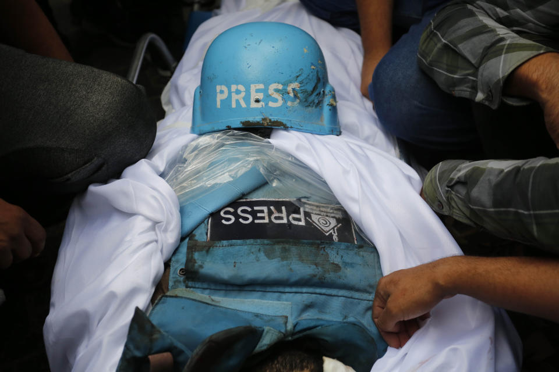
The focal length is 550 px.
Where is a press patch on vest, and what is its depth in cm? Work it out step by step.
Pixel: (280, 222)
Opposite edges: (209, 220), (351, 223)
Apparent size = √((351 - 209)² + (223 - 220)²) = 142 px
True size ≈ 22.3 cm
Depth = focal length · true size / apparent size = 550 · 22.3 / 142 = 86.4 cm
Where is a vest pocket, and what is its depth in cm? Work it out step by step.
Pixel: (282, 265)
Opposite edges: (186, 264), (379, 269)
Apparent size = √((379 - 186)² + (269 - 264)²) = 193 px
True size ≈ 28.4 cm
Depth = focal length · true size / apparent size = 550 · 28.4 / 193 = 80.9 cm
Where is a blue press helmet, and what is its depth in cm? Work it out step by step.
Pixel: (264, 81)
Opposite edges: (200, 79), (333, 88)
Apparent size = √((333 - 200)² + (88 - 79)²) = 133 px
True size ≈ 23.4 cm
Depth = focal length · true size / apparent size = 550 · 23.4 / 133 = 96.8 cm
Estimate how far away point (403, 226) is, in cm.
87.6
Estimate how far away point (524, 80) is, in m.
0.832
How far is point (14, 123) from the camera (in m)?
0.831
